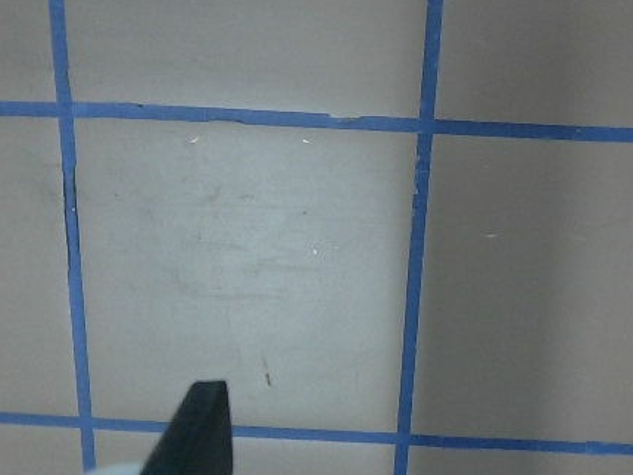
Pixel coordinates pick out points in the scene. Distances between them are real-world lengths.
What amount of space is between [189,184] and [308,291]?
0.111m

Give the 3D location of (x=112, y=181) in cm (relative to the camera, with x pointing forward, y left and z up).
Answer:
(48.5, 13.8, 3.8)

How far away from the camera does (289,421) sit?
523mm

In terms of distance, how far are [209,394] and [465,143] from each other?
1.137 ft

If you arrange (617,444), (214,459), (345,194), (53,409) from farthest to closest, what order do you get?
(53,409) > (617,444) > (345,194) > (214,459)

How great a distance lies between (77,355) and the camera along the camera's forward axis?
52.7 centimetres

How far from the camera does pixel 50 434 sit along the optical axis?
54.9 centimetres

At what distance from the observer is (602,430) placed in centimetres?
49.7

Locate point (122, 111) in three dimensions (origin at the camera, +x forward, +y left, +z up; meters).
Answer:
(0.470, 0.127, 0.084)

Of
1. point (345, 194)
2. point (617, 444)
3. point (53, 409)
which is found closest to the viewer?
point (345, 194)

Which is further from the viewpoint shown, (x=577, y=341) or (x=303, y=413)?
(x=303, y=413)

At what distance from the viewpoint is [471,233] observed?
46.6 centimetres

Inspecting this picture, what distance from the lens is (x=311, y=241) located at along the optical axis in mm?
481

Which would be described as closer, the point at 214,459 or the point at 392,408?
the point at 214,459

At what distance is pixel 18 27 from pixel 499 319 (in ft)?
1.236

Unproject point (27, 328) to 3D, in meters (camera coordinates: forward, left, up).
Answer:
(0.525, 0.209, -0.066)

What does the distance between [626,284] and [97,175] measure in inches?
14.65

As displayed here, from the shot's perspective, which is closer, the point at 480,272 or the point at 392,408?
the point at 480,272

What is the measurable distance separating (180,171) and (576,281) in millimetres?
283

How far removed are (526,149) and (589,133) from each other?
1.67 inches

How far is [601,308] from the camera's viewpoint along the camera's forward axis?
470mm

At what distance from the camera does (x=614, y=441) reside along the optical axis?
499 mm

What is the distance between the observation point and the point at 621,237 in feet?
1.491
